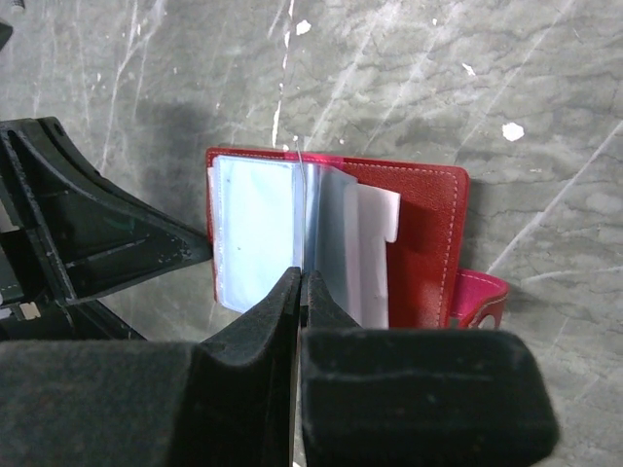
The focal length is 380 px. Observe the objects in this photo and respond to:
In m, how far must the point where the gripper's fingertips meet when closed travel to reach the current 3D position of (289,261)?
0.058

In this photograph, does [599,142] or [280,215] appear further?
[280,215]

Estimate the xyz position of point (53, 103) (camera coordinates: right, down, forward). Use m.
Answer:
(-0.252, -0.121, 0.359)

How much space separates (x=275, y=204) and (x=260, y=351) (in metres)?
0.138

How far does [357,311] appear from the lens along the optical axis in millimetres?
189

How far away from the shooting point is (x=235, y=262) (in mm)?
230

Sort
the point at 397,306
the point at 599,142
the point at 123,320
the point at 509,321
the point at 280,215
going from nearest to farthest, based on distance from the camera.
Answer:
the point at 599,142 → the point at 509,321 → the point at 397,306 → the point at 280,215 → the point at 123,320

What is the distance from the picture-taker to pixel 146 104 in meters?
0.274

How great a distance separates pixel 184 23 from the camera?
0.237 meters

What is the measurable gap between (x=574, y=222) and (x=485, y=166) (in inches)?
1.48

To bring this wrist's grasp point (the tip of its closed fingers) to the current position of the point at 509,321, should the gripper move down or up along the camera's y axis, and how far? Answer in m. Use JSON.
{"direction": "down", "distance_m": 0.021}

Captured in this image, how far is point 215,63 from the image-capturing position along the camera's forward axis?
22.8 centimetres

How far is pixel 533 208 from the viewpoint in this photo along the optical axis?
0.474ft

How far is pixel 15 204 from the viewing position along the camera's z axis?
0.604 ft

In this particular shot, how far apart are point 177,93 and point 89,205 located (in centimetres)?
9.5

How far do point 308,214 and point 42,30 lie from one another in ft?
1.112

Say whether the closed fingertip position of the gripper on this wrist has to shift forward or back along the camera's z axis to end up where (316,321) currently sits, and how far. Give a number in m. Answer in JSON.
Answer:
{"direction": "back", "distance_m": 0.058}

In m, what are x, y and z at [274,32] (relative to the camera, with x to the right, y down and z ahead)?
(-0.023, -0.104, 0.199)

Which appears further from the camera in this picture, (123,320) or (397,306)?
(123,320)

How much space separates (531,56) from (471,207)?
0.059 meters

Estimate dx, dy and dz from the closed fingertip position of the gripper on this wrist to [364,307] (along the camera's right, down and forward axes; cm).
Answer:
(2.6, 2.2, 4.2)

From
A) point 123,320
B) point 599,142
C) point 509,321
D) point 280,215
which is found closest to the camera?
point 599,142

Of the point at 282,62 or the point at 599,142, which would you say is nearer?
the point at 599,142

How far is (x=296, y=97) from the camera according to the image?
7.81 inches

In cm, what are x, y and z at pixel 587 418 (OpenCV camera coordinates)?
(10.4, 7.3, 14.6)

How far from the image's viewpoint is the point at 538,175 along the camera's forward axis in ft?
0.465

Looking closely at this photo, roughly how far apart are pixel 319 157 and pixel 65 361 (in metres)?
0.165
